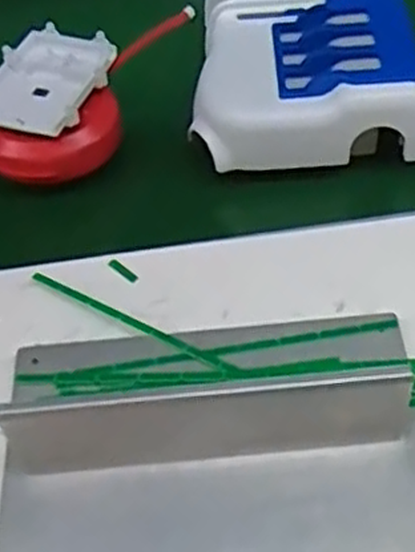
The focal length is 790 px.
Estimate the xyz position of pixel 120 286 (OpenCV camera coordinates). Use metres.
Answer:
(-0.049, 0.006, 0.444)

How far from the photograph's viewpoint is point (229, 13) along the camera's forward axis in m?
0.544

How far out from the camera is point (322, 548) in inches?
13.12

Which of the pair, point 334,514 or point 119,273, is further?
point 119,273

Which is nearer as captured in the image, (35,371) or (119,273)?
(35,371)

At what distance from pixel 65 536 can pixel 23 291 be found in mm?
155

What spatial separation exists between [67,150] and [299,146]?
0.138 m

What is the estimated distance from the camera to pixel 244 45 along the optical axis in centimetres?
51.3

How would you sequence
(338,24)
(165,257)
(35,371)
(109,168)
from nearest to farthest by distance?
(35,371), (165,257), (338,24), (109,168)

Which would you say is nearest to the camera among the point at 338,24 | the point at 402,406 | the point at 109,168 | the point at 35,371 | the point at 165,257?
the point at 402,406

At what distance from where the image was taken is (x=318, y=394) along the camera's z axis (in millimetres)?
332

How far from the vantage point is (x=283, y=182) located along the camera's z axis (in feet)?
1.661

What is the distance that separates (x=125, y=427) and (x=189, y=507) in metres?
0.046

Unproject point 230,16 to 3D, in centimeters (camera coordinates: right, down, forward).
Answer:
(1.6, -17.4, 54.2)

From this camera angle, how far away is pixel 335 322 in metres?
0.407

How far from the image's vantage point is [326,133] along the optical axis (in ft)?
1.523

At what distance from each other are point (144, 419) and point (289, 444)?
0.224ft

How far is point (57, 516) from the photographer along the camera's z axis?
13.66 inches

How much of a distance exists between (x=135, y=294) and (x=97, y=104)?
0.129 meters

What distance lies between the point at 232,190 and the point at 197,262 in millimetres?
84

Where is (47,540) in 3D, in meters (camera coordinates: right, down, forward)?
(-0.070, 0.116, 0.341)

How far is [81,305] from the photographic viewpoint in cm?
43.5
